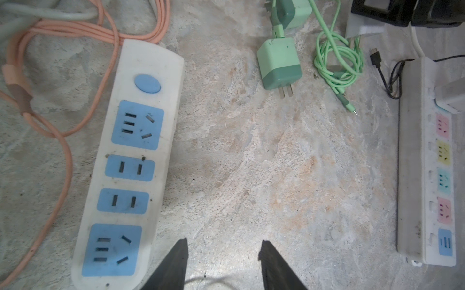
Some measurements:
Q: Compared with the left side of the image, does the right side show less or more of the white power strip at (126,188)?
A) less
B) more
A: A
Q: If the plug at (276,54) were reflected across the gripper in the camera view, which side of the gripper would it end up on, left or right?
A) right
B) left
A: B
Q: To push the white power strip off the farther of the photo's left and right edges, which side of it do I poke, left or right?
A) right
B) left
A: B
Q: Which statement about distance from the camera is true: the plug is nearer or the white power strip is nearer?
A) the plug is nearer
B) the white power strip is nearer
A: B
